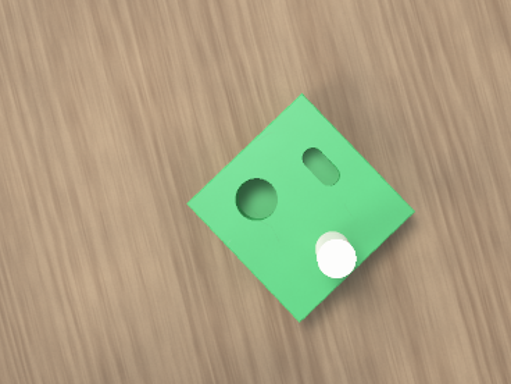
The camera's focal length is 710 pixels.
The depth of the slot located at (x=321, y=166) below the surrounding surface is 8mm.
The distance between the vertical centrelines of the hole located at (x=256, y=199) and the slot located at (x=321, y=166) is 30mm.
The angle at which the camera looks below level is 86 deg.
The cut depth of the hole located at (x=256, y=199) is 15mm.
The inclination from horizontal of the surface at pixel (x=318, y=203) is 0 deg.
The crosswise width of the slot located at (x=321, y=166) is 9mm.
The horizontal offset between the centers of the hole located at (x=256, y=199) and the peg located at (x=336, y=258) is 37mm.
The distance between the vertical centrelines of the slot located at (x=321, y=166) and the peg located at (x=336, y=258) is 34mm.
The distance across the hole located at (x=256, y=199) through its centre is 18mm.
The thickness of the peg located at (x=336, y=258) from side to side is 14mm.
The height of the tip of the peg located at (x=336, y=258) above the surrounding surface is 34mm.
